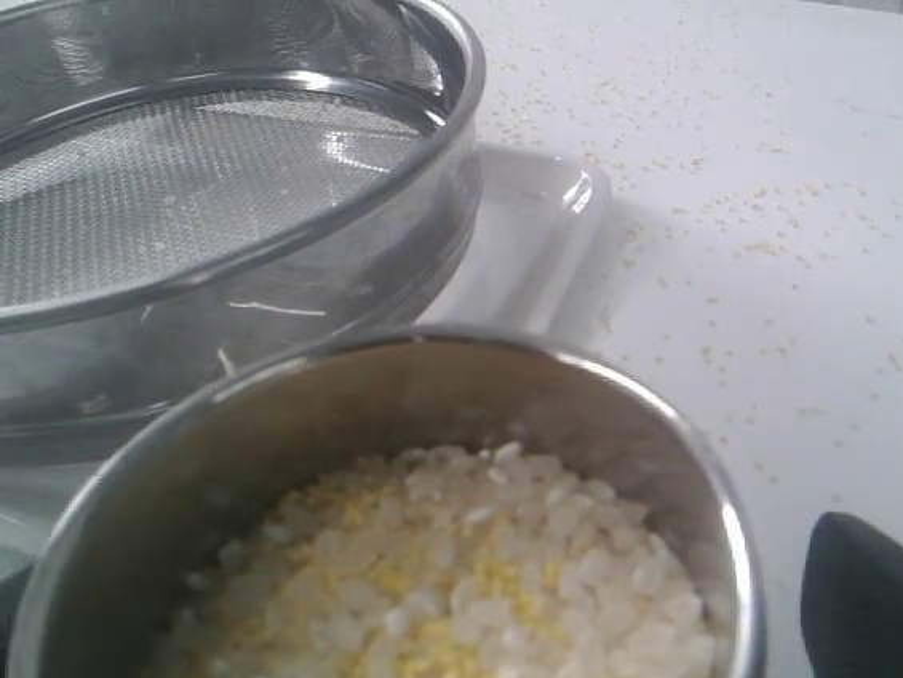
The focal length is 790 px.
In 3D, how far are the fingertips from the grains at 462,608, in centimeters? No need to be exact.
3
